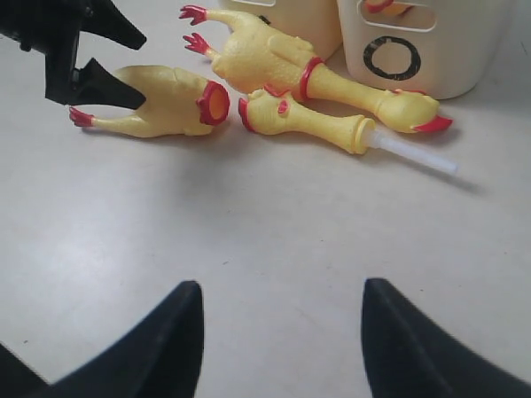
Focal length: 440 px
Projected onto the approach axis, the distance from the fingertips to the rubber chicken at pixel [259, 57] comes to 418mm.
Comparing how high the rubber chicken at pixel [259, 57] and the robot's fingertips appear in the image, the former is higher.
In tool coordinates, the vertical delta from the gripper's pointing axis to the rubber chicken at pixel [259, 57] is 44mm up.
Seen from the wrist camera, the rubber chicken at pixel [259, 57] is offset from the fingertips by 21mm left.
